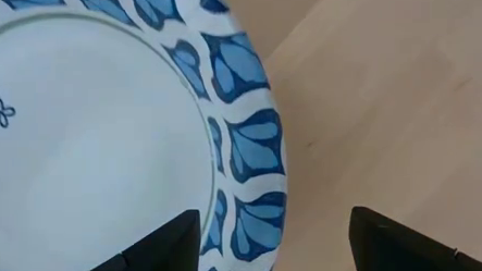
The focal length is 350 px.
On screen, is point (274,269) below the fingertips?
yes
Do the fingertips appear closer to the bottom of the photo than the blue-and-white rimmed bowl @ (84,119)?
yes
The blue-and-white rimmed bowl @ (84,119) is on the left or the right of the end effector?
left
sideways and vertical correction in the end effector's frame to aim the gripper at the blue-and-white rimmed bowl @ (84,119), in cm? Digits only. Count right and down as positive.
(-7.8, -2.3)
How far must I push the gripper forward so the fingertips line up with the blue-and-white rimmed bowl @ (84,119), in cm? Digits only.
5.2
